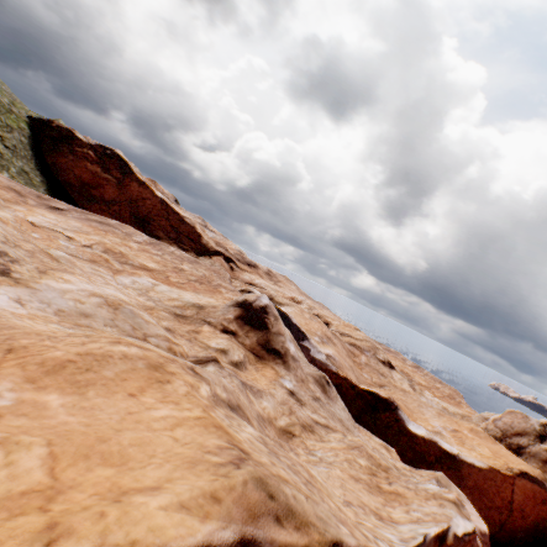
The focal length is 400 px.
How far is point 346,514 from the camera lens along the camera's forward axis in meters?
9.82

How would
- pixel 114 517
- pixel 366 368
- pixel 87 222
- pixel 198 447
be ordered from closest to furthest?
pixel 114 517
pixel 198 447
pixel 87 222
pixel 366 368

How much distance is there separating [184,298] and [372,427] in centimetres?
1662

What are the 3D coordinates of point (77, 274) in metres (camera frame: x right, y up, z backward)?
(-8.29, 0.01, -18.25)

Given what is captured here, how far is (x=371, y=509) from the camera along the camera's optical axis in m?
11.4

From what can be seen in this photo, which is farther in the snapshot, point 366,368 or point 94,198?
point 94,198

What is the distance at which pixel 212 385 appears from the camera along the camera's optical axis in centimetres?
1123

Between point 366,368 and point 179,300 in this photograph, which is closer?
point 179,300

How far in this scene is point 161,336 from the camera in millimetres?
15933

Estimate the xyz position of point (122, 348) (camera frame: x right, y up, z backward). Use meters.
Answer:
(-3.60, -1.81, -10.36)

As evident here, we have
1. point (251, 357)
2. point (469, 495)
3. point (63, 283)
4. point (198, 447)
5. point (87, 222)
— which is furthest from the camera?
point (87, 222)

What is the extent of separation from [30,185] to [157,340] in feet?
107

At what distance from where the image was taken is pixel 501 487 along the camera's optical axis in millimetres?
26576

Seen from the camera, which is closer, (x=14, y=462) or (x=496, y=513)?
(x=14, y=462)

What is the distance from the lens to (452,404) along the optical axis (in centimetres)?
5609

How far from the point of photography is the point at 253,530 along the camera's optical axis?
20.2 feet

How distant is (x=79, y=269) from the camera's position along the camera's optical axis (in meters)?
21.0

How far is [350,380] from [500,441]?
28.1m

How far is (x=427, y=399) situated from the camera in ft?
135

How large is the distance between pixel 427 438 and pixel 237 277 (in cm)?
3268

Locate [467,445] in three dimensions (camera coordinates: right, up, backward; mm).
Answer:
(14987, -13149, -29543)

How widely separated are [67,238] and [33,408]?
2280 centimetres

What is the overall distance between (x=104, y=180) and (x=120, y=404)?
4422cm
